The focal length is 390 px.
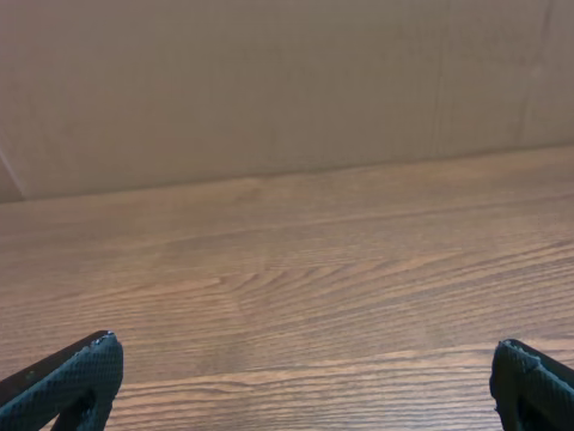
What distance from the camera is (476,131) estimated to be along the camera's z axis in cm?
59.5

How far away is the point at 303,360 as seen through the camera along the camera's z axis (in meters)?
0.30

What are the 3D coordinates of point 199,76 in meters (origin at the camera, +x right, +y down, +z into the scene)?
(-0.121, -0.193, 0.546)

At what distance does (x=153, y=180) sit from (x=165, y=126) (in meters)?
0.10

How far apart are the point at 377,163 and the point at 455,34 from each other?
212mm

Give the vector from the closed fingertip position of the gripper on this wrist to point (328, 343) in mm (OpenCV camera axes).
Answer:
(29, 70, 220)

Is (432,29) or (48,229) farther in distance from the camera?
(48,229)

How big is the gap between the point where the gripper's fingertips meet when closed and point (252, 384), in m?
0.22

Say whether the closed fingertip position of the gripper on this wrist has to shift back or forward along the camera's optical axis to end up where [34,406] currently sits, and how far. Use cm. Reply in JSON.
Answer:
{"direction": "back", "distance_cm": 2.6}

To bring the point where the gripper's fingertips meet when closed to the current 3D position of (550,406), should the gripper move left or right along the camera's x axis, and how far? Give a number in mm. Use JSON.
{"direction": "right", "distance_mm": 46}

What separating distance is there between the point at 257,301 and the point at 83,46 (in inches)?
16.40

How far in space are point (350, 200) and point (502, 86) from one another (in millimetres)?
291

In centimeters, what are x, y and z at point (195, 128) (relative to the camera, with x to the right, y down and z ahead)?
(-13.6, -12.9, 58.9)

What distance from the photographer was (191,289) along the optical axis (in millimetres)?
398

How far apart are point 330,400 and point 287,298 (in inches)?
4.52

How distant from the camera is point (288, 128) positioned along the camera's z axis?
588 millimetres

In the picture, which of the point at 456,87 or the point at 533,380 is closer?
the point at 533,380

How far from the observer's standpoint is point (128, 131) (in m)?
0.59

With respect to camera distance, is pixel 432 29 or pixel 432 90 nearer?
pixel 432 29

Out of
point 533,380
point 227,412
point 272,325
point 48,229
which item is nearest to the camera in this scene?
point 533,380

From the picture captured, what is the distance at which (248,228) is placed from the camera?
492mm

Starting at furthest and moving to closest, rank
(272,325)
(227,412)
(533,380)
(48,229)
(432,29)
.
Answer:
(48,229) > (432,29) > (272,325) > (227,412) > (533,380)

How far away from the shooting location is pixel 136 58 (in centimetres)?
53.3

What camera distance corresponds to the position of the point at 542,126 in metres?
0.59

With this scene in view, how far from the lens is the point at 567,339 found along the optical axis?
0.29 m

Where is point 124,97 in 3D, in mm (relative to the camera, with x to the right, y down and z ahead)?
(-229, -167, 562)

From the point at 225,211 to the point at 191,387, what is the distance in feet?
0.91
